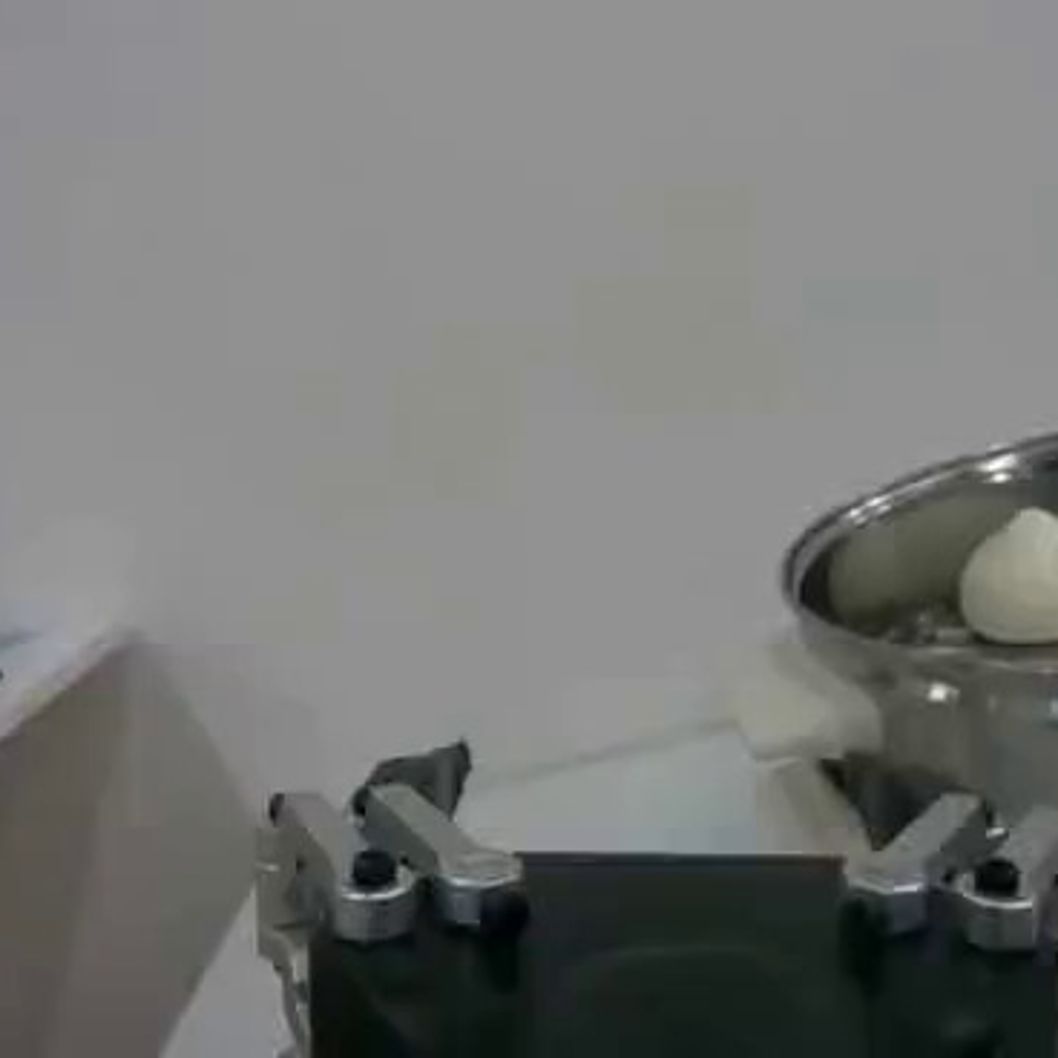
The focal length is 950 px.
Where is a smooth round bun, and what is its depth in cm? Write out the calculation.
Position in the image: (1042, 573)
Edges: (1042, 510), (1042, 642)
Size in pixels = 642 - 510 = 132 px
True size ~ 6.3 cm
Depth = focal length * true size / size in pixels = 950 * 6.3 / 132 = 45.3 cm
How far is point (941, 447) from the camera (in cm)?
72.3
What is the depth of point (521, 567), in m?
0.746
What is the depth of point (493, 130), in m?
0.667
